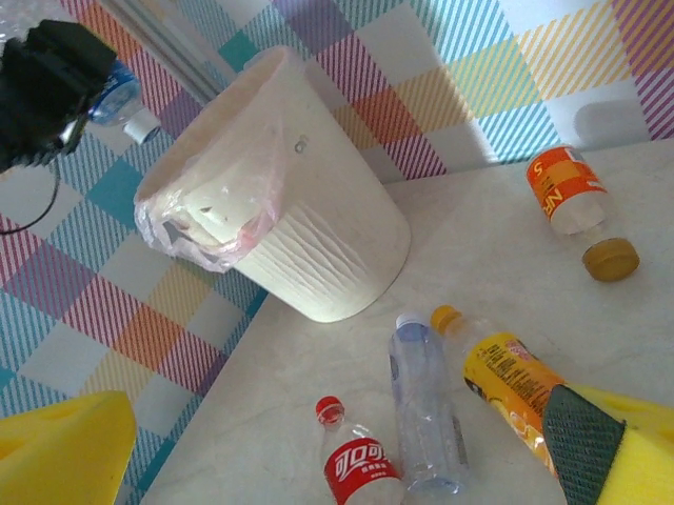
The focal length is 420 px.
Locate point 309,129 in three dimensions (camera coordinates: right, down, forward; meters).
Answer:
(-0.025, -0.137, 0.459)

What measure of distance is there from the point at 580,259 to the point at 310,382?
1.172ft

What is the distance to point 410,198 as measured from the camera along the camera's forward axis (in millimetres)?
676

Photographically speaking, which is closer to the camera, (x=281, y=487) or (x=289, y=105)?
(x=289, y=105)

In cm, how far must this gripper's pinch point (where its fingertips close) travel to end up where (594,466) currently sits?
5.0

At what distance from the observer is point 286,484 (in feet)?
1.56

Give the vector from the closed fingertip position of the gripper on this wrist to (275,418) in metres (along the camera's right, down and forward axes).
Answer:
(-0.078, 0.188, 0.466)

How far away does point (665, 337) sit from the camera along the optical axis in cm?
32.6

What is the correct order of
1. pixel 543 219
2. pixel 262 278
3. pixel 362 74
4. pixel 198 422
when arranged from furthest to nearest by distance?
1. pixel 198 422
2. pixel 362 74
3. pixel 262 278
4. pixel 543 219

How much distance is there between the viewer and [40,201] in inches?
23.86

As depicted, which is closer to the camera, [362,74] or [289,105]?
[289,105]

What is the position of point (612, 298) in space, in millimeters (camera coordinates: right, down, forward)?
(254, 40, 371)

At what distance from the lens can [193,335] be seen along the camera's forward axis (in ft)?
2.49

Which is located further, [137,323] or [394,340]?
[137,323]

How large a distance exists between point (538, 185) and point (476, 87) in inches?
6.11

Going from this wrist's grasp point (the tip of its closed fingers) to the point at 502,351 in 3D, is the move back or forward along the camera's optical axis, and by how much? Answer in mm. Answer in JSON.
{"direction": "forward", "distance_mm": 250}

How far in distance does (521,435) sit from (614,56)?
14.65 inches

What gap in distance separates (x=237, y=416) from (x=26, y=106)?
47.6 cm

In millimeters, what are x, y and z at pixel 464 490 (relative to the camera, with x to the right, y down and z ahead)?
(114, 203, 350)

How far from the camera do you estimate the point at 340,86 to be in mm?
617

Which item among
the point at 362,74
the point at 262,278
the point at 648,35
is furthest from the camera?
the point at 362,74

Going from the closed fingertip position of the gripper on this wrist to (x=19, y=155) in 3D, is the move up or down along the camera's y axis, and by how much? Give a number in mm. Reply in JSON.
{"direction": "up", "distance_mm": 109}

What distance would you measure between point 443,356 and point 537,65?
13.07 inches

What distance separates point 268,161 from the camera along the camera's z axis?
16.66 inches

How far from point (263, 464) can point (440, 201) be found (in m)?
0.44

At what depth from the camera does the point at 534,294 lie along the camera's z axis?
424 mm

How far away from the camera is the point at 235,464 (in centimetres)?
55.2
